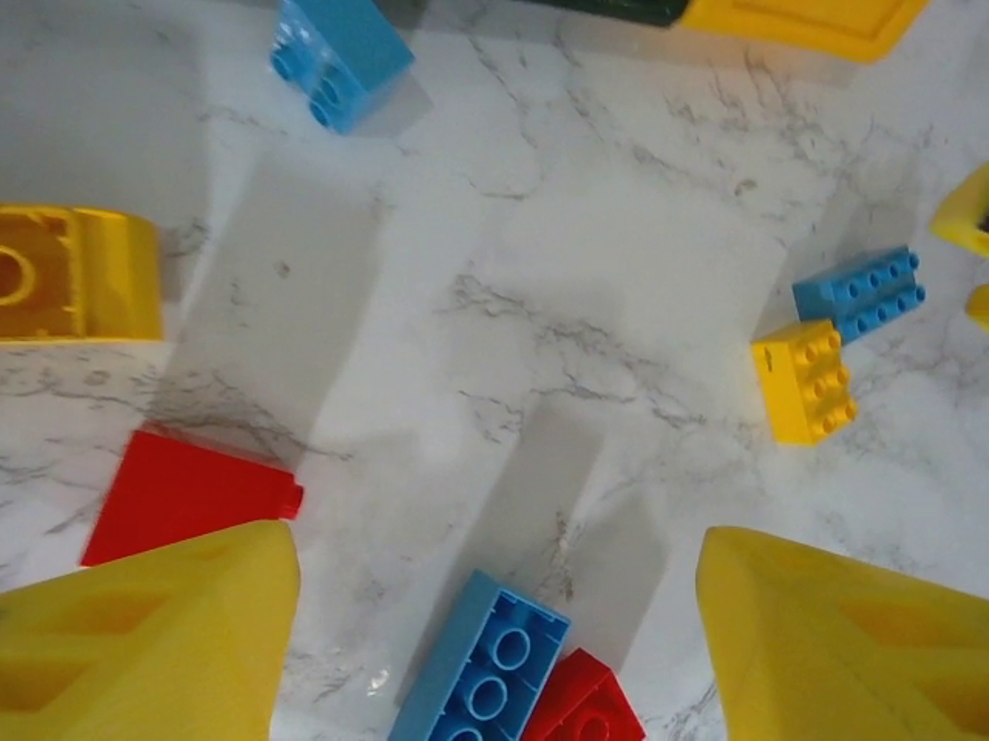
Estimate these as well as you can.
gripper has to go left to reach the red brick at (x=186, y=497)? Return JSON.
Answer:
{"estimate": true}
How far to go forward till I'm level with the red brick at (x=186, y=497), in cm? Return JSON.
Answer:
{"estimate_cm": 4}
